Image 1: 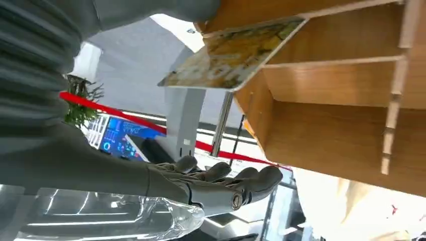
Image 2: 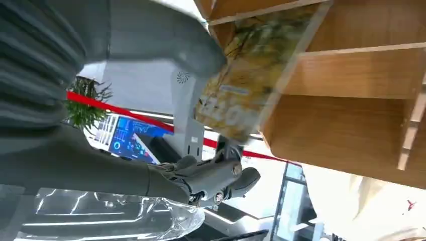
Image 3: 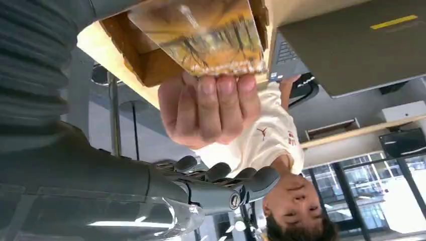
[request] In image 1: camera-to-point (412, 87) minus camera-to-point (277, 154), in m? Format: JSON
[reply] {"estimate_m": -0.059}
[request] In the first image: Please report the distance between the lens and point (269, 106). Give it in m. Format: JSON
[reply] {"estimate_m": 0.222}
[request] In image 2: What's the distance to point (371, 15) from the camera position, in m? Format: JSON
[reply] {"estimate_m": 0.096}
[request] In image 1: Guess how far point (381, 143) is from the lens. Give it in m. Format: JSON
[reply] {"estimate_m": 0.170}
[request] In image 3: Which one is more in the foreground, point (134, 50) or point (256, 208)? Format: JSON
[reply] {"estimate": "point (134, 50)"}
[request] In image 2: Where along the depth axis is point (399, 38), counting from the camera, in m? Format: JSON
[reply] {"estimate_m": 0.087}
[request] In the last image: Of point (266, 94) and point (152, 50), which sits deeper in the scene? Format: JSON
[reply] {"estimate": "point (266, 94)"}
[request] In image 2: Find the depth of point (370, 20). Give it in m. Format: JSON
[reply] {"estimate_m": 0.095}
